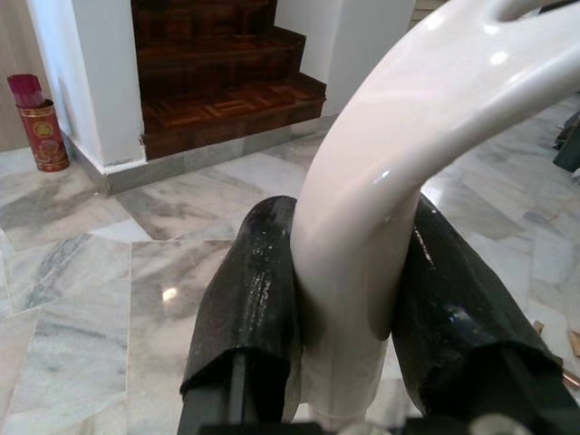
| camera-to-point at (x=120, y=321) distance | 86.4cm |
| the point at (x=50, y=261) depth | 97.2cm |
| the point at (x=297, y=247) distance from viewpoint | 6.4cm |
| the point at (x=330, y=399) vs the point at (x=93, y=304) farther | The point at (x=93, y=304) |
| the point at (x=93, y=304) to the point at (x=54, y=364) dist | 15.2cm |
